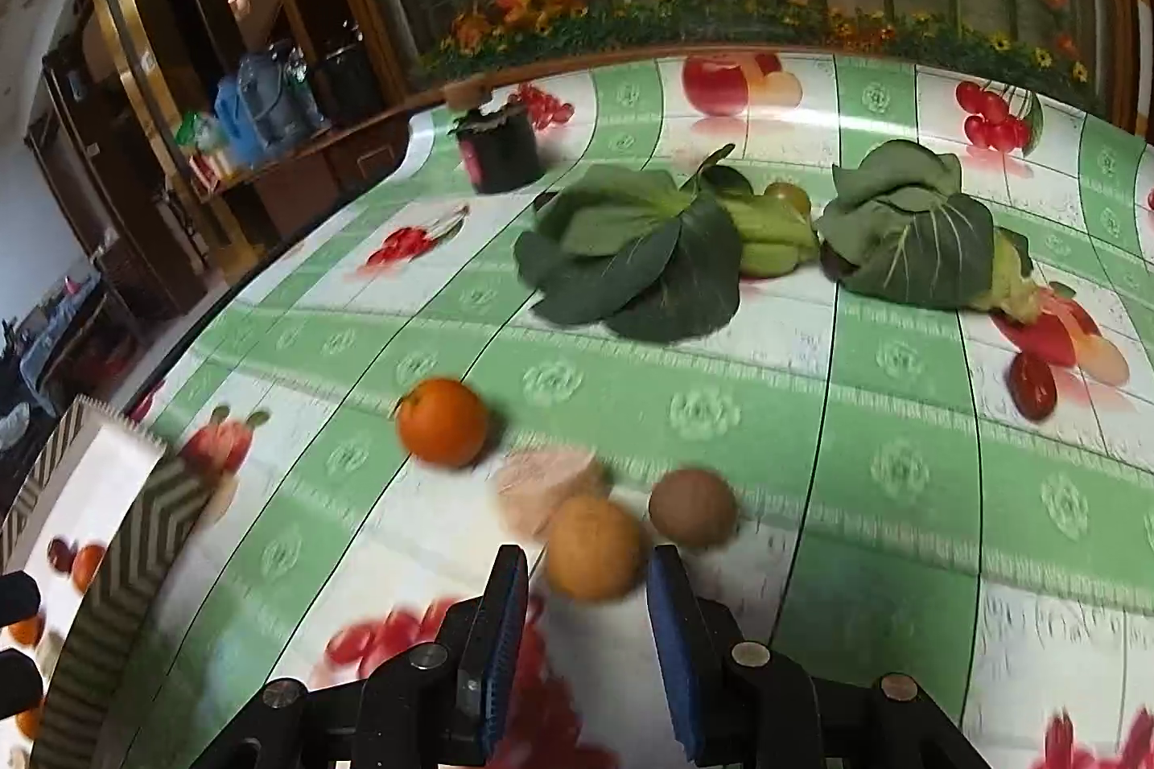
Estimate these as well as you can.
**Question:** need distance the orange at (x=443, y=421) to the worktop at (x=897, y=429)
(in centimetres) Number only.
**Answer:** 15

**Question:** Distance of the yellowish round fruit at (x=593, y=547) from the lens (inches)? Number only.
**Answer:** 5

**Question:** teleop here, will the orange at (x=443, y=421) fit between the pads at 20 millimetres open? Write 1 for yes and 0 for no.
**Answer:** 0

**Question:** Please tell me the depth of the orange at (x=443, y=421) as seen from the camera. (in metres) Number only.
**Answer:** 0.15

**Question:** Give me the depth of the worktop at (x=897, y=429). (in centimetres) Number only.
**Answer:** 14

